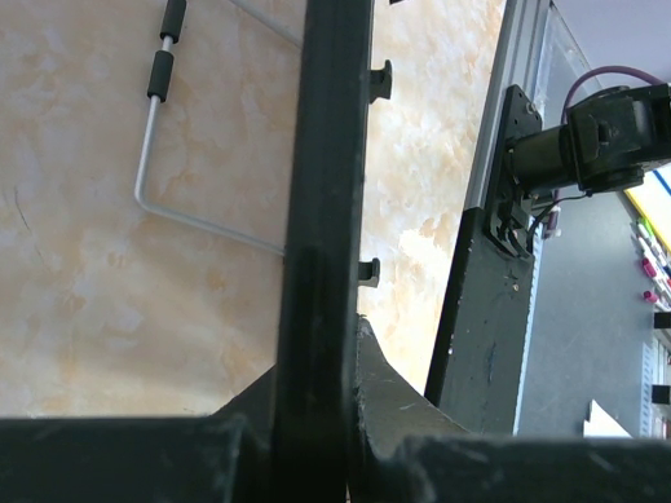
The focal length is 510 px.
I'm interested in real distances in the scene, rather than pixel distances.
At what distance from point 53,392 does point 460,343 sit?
0.33m

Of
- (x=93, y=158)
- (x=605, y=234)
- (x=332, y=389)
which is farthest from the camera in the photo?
(x=605, y=234)

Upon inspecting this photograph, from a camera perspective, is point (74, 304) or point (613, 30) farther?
point (613, 30)

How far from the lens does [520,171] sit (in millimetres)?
527

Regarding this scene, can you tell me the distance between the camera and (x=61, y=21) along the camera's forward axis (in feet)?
0.81

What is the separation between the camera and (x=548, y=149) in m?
0.50

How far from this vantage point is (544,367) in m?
0.55

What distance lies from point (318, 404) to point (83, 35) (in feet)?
0.87

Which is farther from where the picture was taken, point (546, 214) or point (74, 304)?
point (546, 214)

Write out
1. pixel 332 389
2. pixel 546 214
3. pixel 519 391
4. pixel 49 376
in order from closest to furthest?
pixel 332 389
pixel 49 376
pixel 519 391
pixel 546 214

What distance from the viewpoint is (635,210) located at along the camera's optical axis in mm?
820

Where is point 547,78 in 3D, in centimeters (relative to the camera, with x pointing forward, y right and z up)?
(65.7, 27.3, 22.3)

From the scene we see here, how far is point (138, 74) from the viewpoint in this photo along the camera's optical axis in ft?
0.90

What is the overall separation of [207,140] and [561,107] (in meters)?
0.55

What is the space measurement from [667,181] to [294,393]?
3.514 ft

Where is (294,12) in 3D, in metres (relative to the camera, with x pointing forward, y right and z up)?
(0.362, -0.030, 0.170)

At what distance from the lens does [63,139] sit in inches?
9.51

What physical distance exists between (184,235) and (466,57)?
38.2 cm

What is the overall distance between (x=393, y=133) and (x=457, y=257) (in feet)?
0.44

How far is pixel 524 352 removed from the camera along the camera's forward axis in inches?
20.41

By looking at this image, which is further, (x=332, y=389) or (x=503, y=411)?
(x=503, y=411)

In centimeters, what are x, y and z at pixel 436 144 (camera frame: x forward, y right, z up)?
(46.6, 9.2, 9.8)

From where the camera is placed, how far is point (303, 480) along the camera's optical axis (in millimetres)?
62
